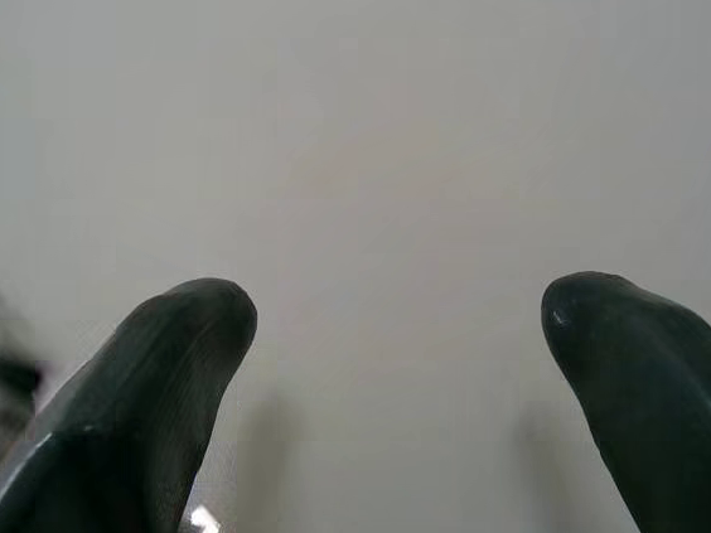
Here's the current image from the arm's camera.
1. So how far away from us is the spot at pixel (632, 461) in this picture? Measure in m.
0.073 m
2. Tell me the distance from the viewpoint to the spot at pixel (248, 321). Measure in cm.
10.3 cm
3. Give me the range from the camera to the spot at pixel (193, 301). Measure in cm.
8.1 cm
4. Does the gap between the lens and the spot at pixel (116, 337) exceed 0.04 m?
Yes
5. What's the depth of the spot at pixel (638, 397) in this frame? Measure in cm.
7.2 cm
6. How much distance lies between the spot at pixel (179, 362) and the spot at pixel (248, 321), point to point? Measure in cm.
3.4 cm
